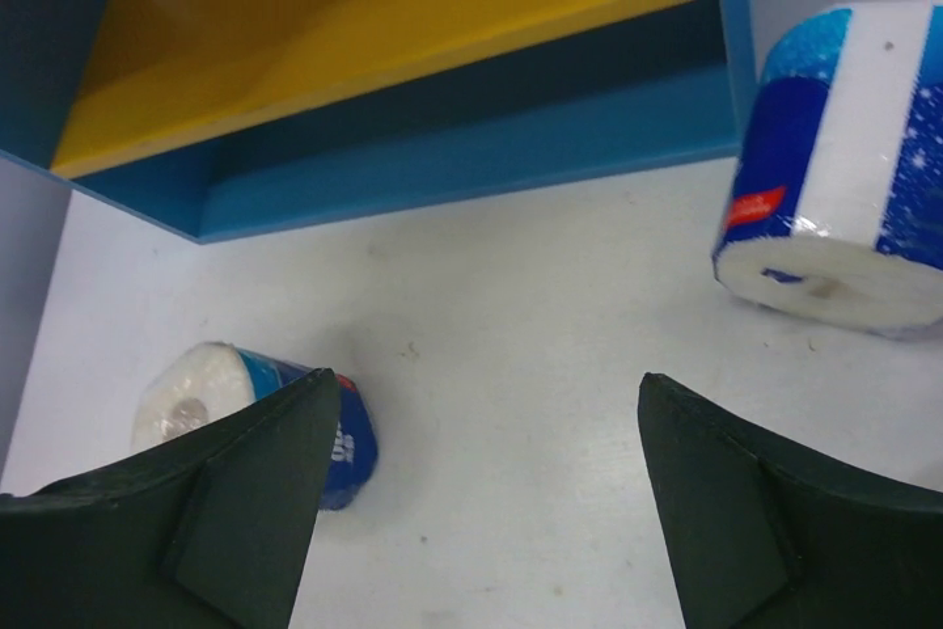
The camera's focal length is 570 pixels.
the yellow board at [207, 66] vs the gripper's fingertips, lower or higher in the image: Higher
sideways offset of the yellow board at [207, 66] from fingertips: Left by 19 centimeters
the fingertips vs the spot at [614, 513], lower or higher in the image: Higher
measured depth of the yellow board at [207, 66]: 38 centimeters
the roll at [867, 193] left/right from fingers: Right by 14 centimeters
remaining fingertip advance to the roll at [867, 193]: 9 centimeters
